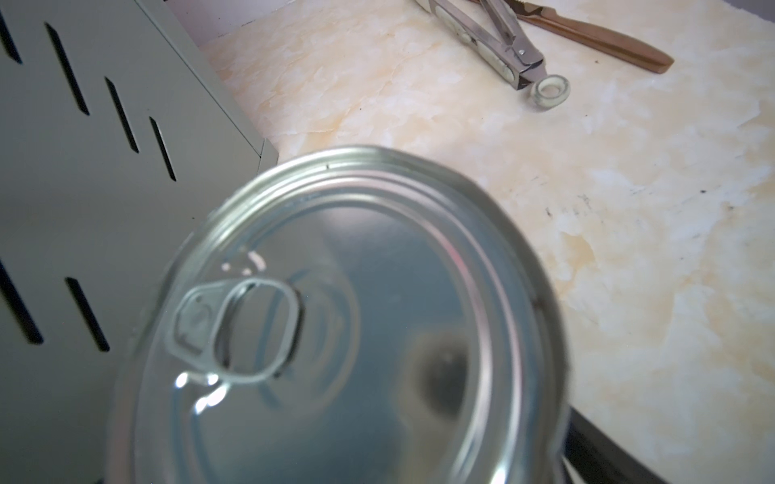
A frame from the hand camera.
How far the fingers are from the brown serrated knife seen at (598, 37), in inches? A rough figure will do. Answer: About 11 in
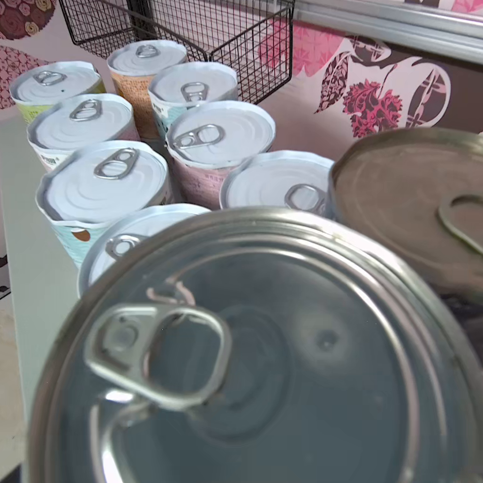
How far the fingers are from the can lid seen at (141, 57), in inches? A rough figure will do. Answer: About 12 in
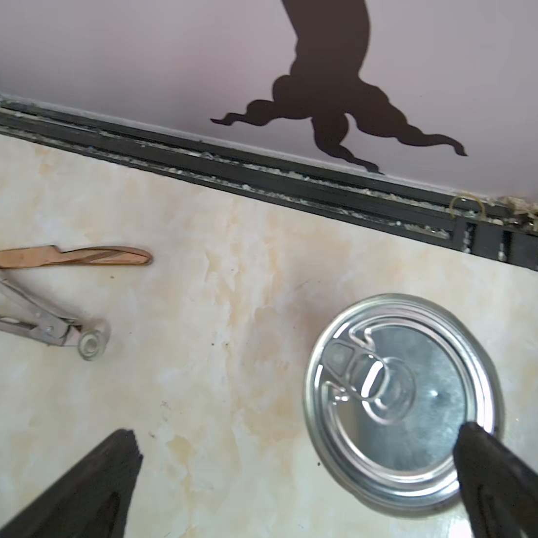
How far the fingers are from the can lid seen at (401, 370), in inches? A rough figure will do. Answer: About 3 in
